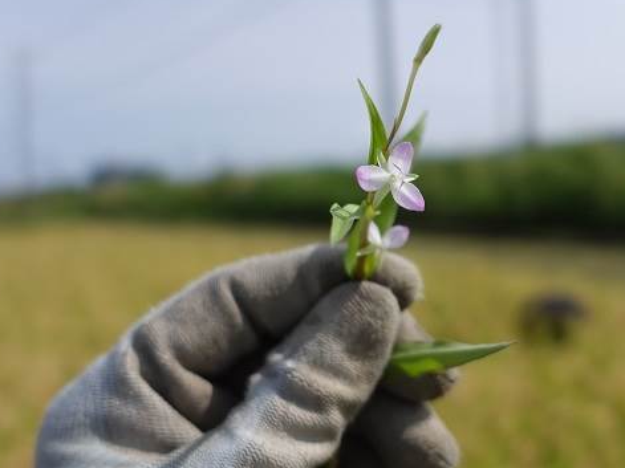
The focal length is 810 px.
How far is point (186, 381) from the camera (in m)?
0.307
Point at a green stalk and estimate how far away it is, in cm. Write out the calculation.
Pixel: (412, 80)
Edges: (385, 154), (434, 24)
Size in the image = √((434 − 385)² + (154 − 24)²) = 139 px
True size ≈ 3.5 cm
Distance from the camera = focal length × true size / size in the image = 810 × 3.5 / 139 = 20.4 cm
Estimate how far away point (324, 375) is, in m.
0.278
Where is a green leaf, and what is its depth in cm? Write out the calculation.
Pixel: (437, 355)
Edges: (386, 366), (512, 342)
Size in the image = √((512 − 386)² + (366 − 342)²) = 128 px
True size ≈ 4.2 cm
Distance from the camera = focal length × true size / size in the image = 810 × 4.2 / 128 = 26.6 cm
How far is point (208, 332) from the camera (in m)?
0.310
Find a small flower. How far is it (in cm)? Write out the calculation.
Pixel: (393, 178)
Edges: (365, 165), (425, 200)
Size in the image = √((425 − 365)² + (200 − 165)²) = 69 px
True size ≈ 1.8 cm
Distance from the camera = focal length × true size / size in the image = 810 × 1.8 / 69 = 21.1 cm
